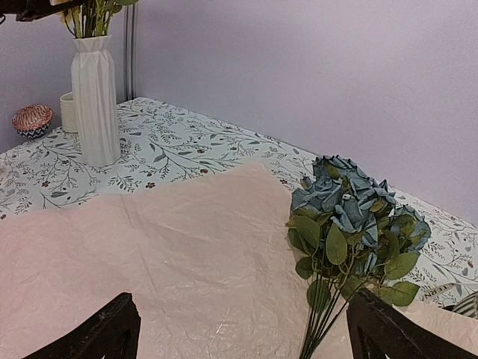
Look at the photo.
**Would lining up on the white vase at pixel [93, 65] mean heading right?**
No

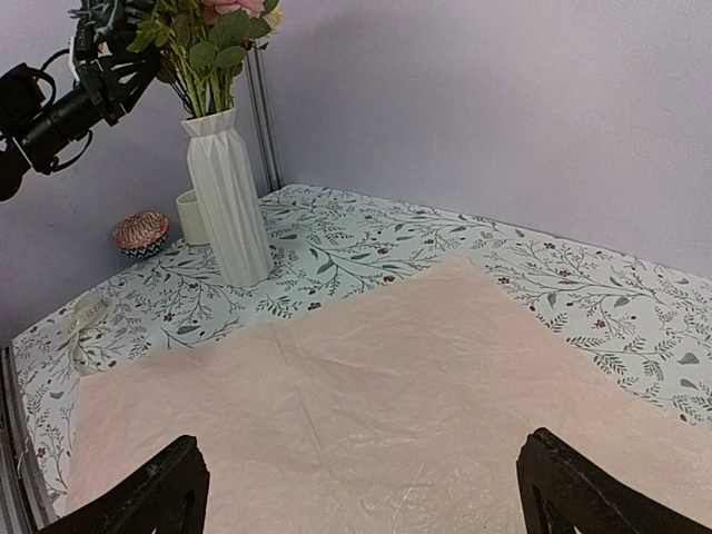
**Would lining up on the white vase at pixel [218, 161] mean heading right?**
No

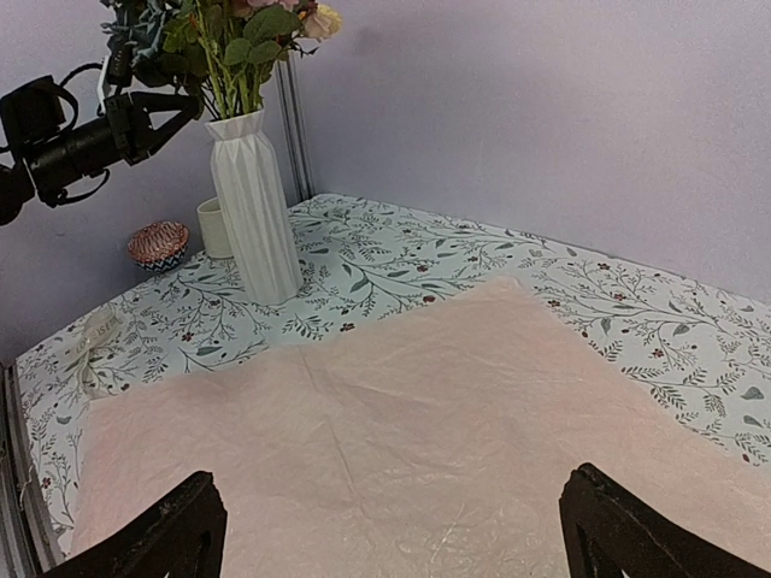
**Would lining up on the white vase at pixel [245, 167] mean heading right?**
No

